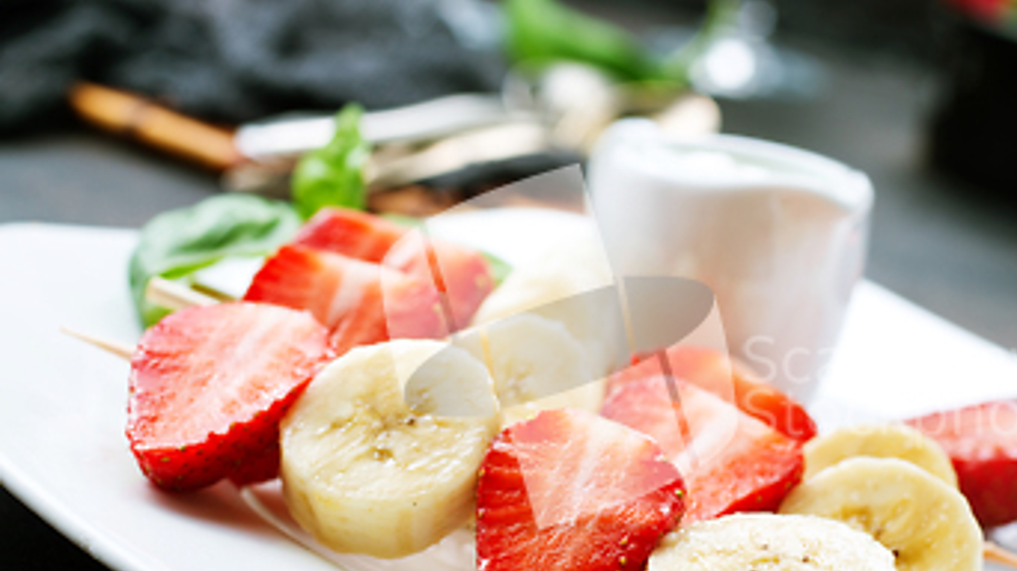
* **the white ceramic cup range from camera:** 13.1 in.
* **spatial distance the ripe red strawberry at (569,518) to the point at (173,391):** 2.2 in.
* **proximity winner the point at (153,144) vs the ripe red strawberry at (569,518):** The ripe red strawberry at (569,518).
* **extra depth of the point at (144,126) over the point at (173,391):** 7.9 in.
* **distance from camera to the point at (527,334):** 11.7 in.
* **straight-line distance the white ceramic cup at (738,236) to the point at (527,334):** 2.0 in.
